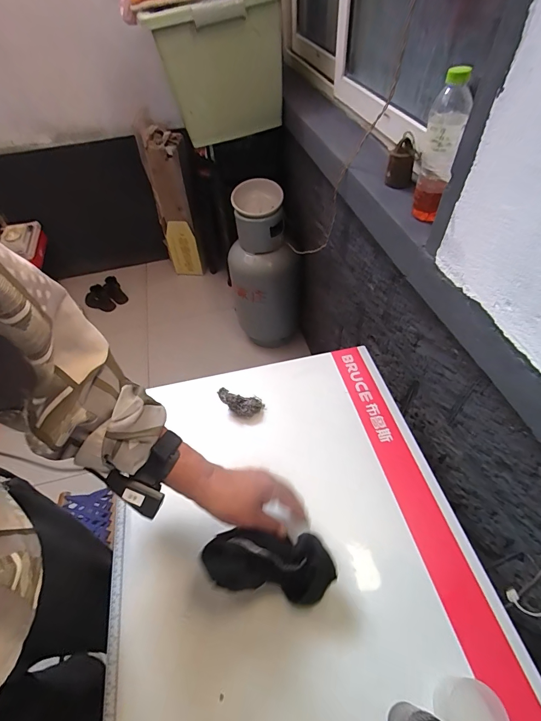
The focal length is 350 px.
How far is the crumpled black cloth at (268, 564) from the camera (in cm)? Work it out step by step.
Opposite edges: (201, 563), (336, 571)
Real span ~ 17.3 cm
Span in pixels = sqrt((336 - 201)**2 + (571 - 563)**2) = 135 px
Distance from the camera = focal length * real span / span in pixels = 350 * 17.3 / 135 = 44.9 cm
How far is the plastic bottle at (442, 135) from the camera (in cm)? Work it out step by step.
Opposite edges: (464, 65), (417, 220)
Real span ~ 27.6 cm
Span in pixels = sqrt((464 - 417)**2 + (220 - 65)**2) = 162 px
Distance from the camera = focal length * real span / span in pixels = 350 * 27.6 / 162 = 59.6 cm
